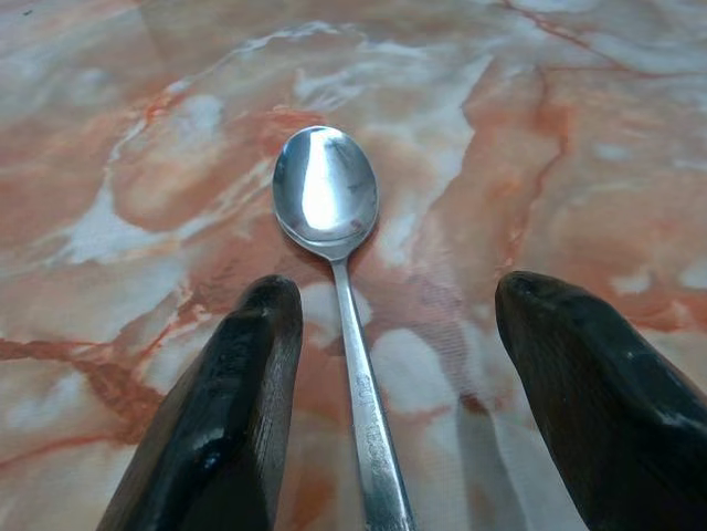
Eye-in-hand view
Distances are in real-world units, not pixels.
Euclidean the point at (392, 235)–the point at (377, 235): 0.5cm
distance from camera to the spoon: 13.7cm
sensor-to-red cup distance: Not in the image
